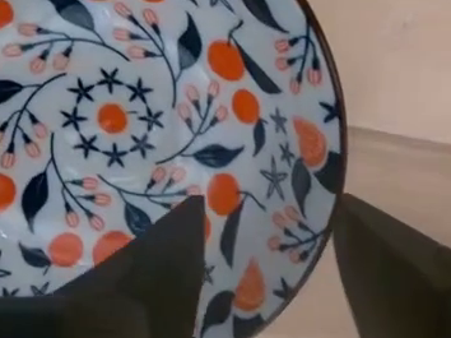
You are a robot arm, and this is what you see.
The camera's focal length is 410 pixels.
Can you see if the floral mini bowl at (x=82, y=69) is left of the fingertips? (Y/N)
Y
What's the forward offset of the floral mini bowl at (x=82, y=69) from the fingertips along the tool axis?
3.4 centimetres
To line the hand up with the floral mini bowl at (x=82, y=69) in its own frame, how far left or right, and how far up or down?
left by 5.8 centimetres / up by 3.1 centimetres
